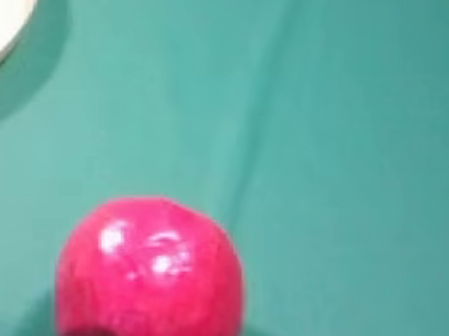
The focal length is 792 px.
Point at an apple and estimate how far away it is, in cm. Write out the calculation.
Pixel: (148, 295)
Endpoints: (55, 300), (244, 300)
Span in the image = 244 − 55 = 189 px
True span ≈ 7.2 cm
Depth = focal length × true span / span in the image = 792 × 7.2 / 189 = 30.2 cm
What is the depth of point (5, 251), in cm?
37.5
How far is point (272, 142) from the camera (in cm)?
40.6
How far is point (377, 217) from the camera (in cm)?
38.4
